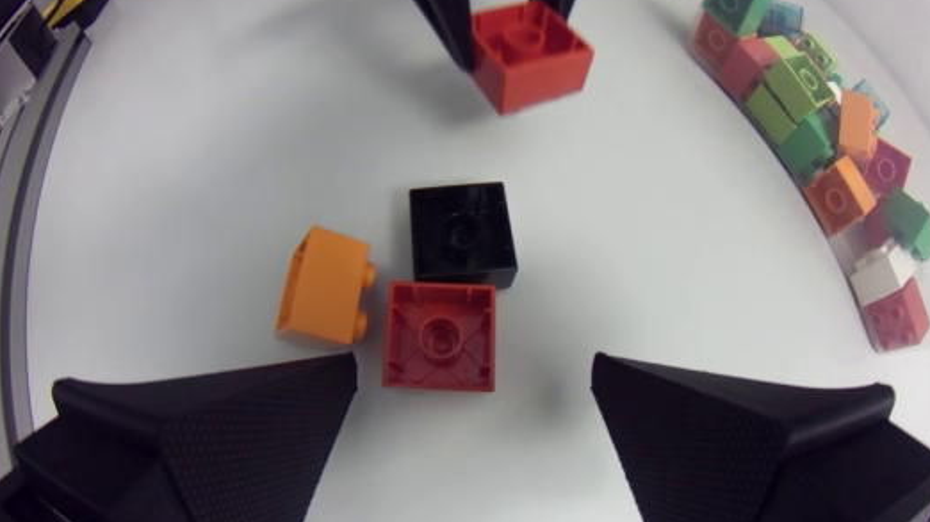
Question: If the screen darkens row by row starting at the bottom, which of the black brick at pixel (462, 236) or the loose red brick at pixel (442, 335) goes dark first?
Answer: The loose red brick

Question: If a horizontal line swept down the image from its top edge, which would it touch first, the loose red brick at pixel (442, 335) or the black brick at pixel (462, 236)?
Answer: The black brick

